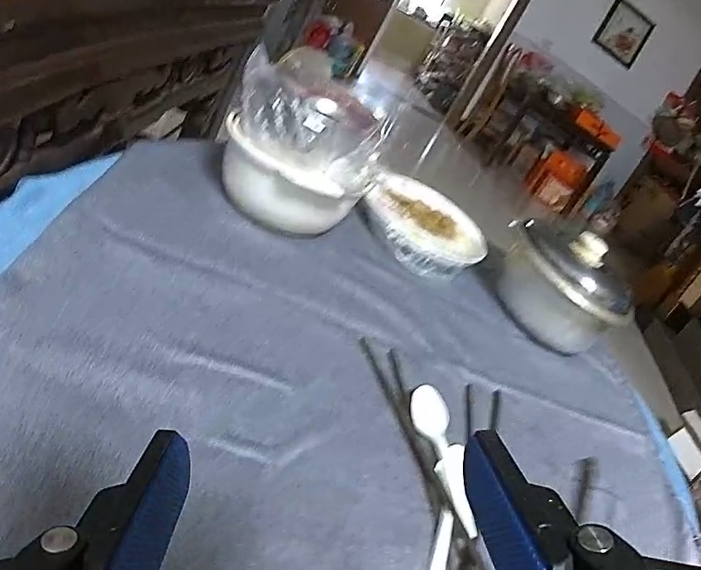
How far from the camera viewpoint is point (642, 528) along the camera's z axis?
452 mm

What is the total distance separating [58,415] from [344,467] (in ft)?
0.667

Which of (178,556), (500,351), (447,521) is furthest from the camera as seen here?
(500,351)

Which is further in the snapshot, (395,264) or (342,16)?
(342,16)

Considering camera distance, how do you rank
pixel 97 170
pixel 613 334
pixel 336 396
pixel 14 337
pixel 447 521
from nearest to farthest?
pixel 14 337
pixel 447 521
pixel 336 396
pixel 97 170
pixel 613 334

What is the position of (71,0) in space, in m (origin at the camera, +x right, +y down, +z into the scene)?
(-0.221, -0.235, 0.319)

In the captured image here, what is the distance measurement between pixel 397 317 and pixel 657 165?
5191mm

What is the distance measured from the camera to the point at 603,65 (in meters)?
4.091

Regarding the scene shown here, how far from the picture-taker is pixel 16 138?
0.367 m

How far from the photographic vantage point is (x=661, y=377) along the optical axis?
250.8 centimetres

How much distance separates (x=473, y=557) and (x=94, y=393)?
29.6 cm

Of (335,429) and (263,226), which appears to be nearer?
(335,429)

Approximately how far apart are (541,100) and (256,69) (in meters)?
4.007

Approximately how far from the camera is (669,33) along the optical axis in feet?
12.346

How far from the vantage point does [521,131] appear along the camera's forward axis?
13.924ft

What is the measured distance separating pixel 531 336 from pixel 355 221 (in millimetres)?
281

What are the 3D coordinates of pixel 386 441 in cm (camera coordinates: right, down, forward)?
(3.0, 12.5, 39.2)

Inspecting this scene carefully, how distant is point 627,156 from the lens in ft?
14.721

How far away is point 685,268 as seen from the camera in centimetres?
284.9

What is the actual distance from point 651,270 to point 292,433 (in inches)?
137.62

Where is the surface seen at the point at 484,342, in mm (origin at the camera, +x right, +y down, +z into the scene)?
(158, 66, 583)

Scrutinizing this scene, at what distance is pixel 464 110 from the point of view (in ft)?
15.053

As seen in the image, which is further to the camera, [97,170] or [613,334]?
[613,334]
